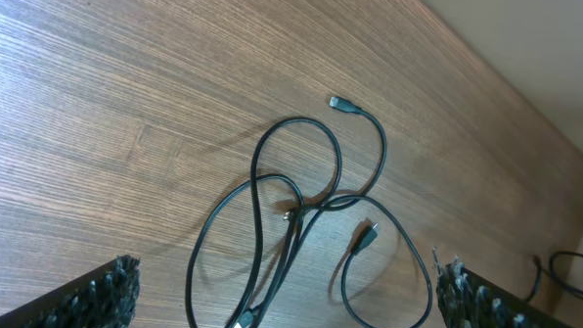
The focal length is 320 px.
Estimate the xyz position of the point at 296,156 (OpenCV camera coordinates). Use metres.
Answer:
(0.006, -0.009, 0.367)

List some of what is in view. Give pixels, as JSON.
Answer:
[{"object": "cables", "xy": [302, 203]}]

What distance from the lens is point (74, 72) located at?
26.2 cm

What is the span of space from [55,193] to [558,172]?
2.754 feet

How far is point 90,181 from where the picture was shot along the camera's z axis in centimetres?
27.8

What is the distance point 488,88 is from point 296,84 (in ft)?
1.136

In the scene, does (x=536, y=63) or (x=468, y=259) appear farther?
(x=468, y=259)

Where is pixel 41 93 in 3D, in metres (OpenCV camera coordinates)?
(-0.202, -0.057, 0.254)

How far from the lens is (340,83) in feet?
1.241

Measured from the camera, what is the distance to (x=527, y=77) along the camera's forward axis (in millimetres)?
496

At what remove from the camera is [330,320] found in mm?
425

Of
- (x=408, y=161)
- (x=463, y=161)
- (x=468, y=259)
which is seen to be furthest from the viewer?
(x=468, y=259)

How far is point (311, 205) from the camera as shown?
384 mm

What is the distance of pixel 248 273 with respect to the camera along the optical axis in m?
0.360

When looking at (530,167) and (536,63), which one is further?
(530,167)

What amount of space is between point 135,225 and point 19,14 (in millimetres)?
192

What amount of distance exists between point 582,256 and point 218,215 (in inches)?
34.71

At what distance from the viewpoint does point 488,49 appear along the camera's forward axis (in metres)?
0.466
